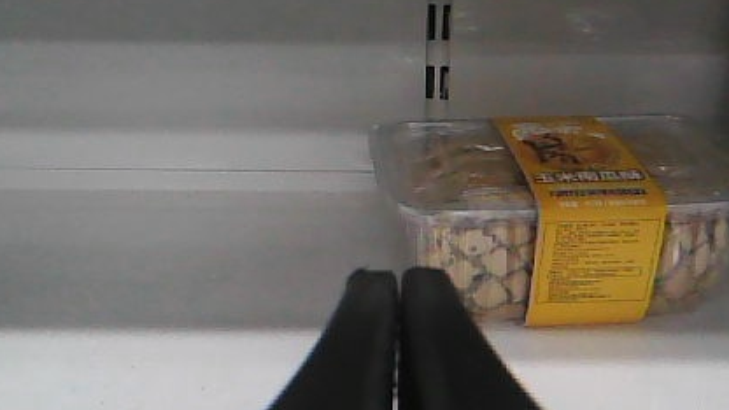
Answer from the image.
How much farther forward along the gripper's pointing direction is the yellow label at (601, 209) than the fingertips? Report lengths in m. Just the number.
Answer:
0.328
teleop check: sideways distance from claw to the yellow label at (601, 209)? Report lengths in m.
Answer:
right: 0.117
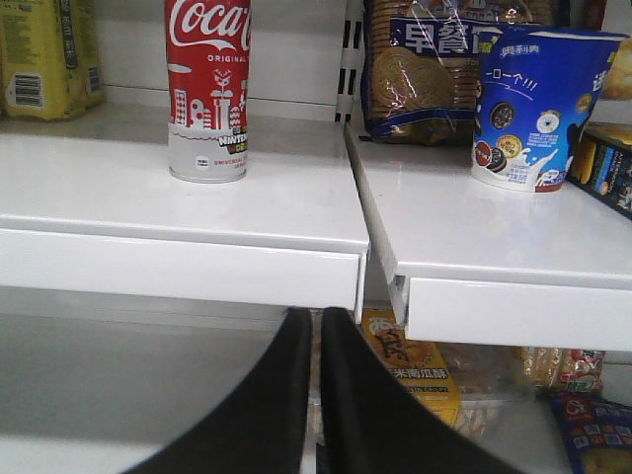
How much farther forward along the gripper's pointing direction is the yellow label at (416, 362) than the fingertips? Report lengths in m. Just the number.
Answer:
0.302
teleop check: sideways distance from claw to the yellow label at (416, 362)? Report lengths in m.
Answer:
right: 0.103
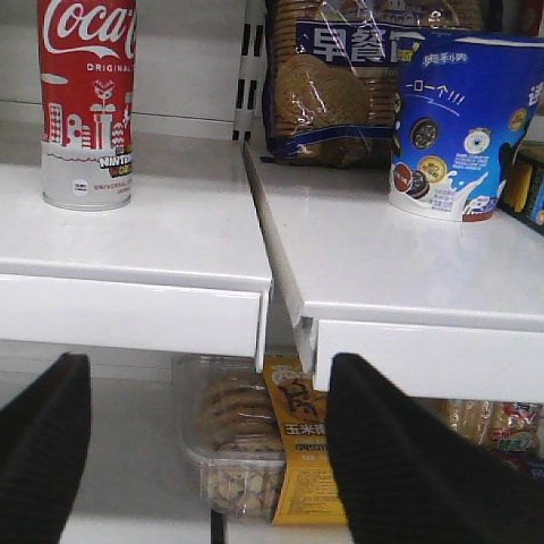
How much farther forward along the gripper's pointing direction is the yellow label at (309, 501) than the fingertips? Report lengths in m. Just the number.
Answer:
0.260
teleop check: sideways distance from claw to the yellow label at (309, 501)? Report lengths in m.
Answer:
right: 0.085
